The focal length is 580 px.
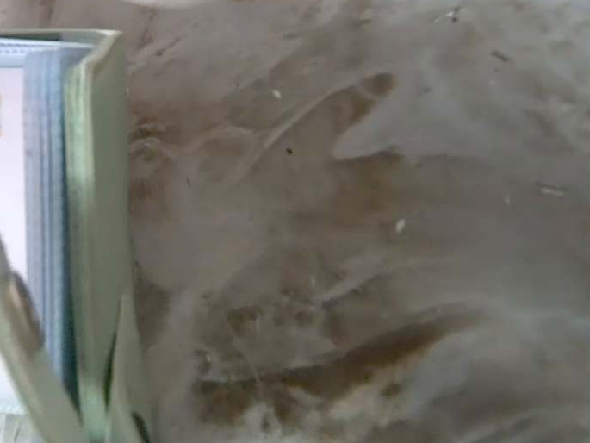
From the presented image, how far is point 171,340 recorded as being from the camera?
156 millimetres

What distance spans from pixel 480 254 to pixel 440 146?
0.85 inches

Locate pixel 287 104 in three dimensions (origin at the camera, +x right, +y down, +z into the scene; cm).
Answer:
(-0.3, -2.7, 14.8)

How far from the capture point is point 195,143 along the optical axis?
6.11 inches

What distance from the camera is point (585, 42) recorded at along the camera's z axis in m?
0.13

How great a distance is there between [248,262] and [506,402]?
55 millimetres

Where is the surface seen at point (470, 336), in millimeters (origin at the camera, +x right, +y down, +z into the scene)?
(32, 20, 139)

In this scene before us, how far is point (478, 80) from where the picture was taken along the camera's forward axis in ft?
0.45

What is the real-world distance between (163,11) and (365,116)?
63 millimetres

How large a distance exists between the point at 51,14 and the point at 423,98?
11.5 cm

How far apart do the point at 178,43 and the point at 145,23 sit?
0.01 metres

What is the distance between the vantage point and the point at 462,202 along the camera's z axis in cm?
13.9

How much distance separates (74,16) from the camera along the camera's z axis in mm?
170

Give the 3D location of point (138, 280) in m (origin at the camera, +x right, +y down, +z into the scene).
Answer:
(-0.043, 0.015, 0.158)

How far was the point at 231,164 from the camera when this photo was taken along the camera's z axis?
152 mm

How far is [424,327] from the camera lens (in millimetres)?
141

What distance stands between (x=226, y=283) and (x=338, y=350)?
0.03 meters

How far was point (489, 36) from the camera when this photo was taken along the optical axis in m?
0.14
